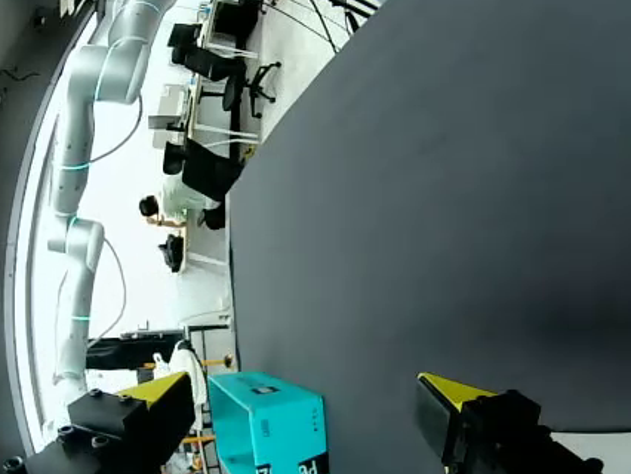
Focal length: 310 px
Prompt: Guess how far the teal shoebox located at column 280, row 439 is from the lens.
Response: 498 mm

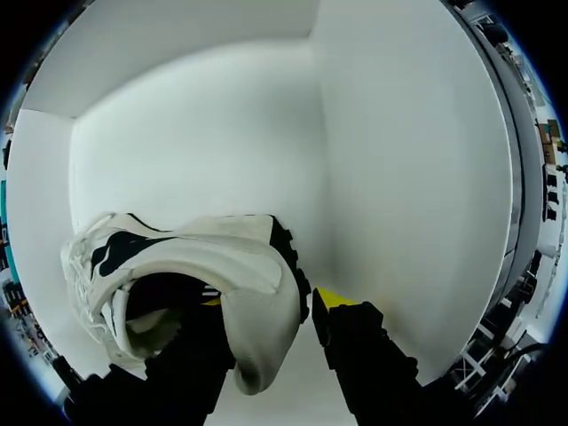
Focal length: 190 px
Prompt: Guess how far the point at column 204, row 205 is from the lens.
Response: 153 mm

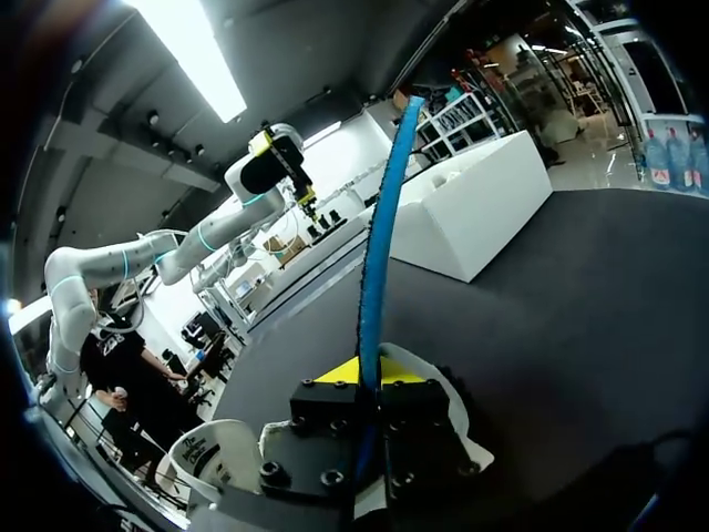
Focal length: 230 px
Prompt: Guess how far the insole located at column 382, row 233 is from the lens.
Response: 82 mm

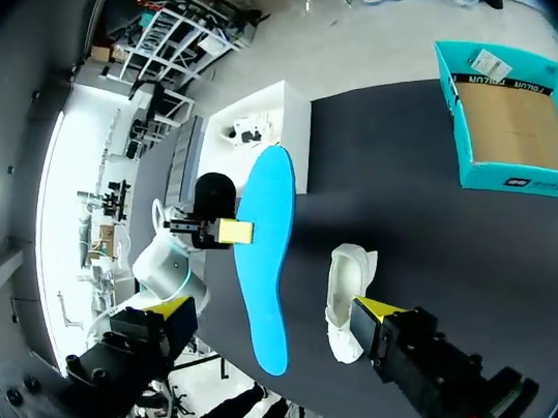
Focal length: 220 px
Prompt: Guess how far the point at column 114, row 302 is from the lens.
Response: 3010 mm

